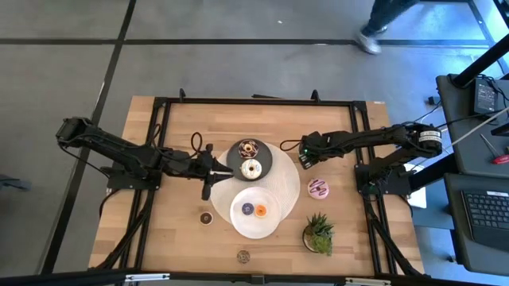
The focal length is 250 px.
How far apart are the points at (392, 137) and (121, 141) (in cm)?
76.9
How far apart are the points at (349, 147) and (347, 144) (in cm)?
1.6
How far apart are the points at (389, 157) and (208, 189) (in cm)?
60.5
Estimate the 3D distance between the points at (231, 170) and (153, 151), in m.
0.251
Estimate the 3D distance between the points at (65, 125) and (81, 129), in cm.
3.9
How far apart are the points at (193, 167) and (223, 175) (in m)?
0.098
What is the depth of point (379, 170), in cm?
88.9
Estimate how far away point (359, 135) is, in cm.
77.9
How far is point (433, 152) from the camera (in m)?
0.671
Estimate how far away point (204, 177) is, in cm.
80.1
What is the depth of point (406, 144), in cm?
69.4
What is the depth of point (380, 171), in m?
0.891
